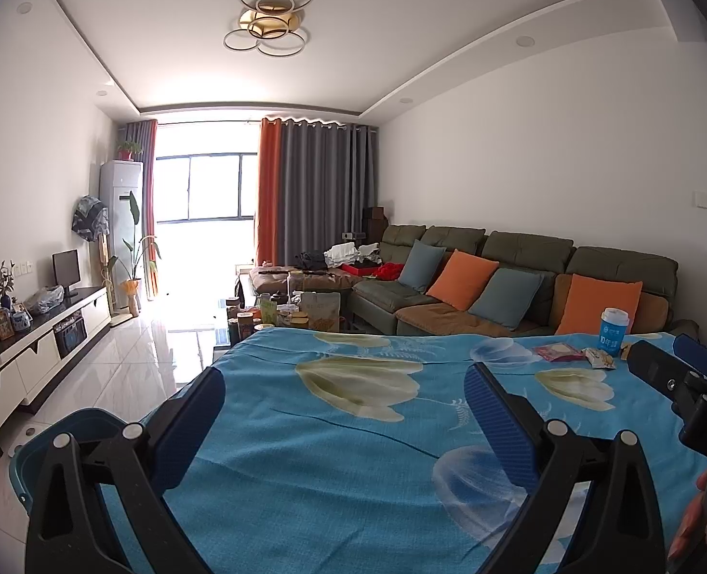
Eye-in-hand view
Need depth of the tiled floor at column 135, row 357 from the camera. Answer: 171.9 cm
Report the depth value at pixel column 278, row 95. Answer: 276.4 cm
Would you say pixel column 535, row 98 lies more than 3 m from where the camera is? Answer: Nope
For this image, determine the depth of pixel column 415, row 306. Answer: 182.9 cm
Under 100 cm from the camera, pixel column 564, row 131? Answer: Nope
